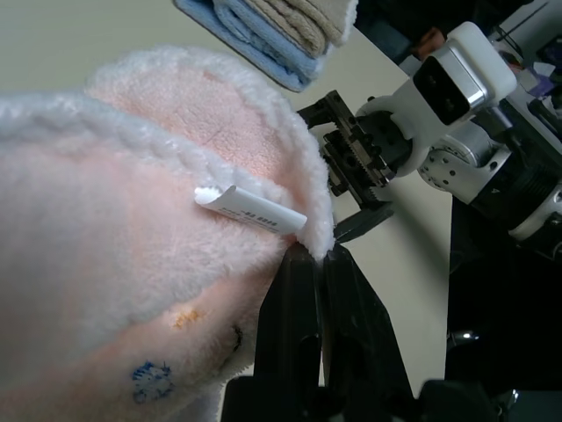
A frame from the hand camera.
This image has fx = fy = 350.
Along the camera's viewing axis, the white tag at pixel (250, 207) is 15.5 cm out.
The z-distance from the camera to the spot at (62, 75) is 23.9 cm.
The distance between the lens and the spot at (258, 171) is 16.8 cm.
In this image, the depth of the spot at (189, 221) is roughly 15.8 cm.
